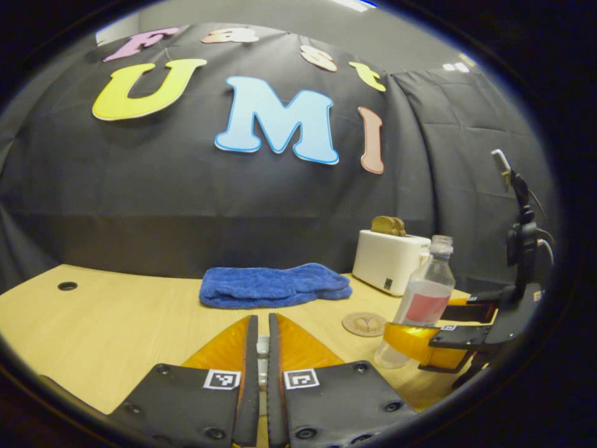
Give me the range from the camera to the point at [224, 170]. ~46.6cm
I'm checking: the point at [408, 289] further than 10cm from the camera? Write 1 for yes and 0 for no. 1
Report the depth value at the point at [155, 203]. ~39.4cm
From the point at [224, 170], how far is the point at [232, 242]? ~21.4cm
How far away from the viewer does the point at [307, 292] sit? ~42.5cm
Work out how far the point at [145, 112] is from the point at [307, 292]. ~68.1cm
